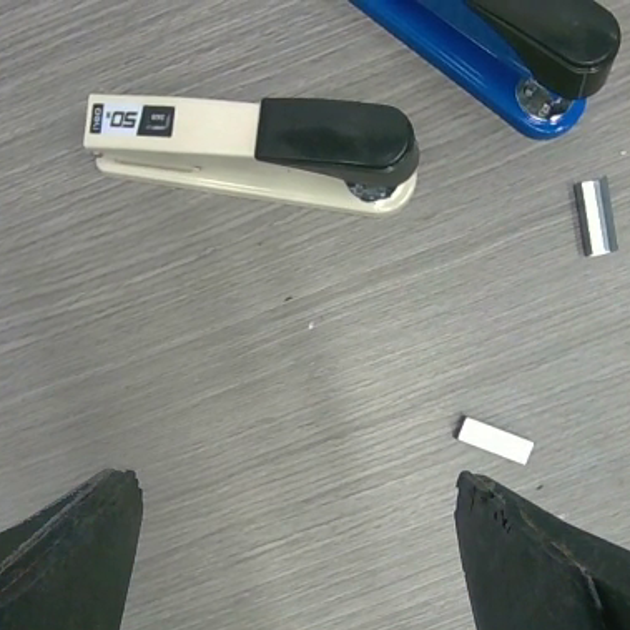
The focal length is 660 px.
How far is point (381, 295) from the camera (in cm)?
32.1
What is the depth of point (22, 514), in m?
0.333
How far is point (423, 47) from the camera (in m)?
0.304
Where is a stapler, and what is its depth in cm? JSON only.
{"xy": [316, 153], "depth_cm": 26.1}
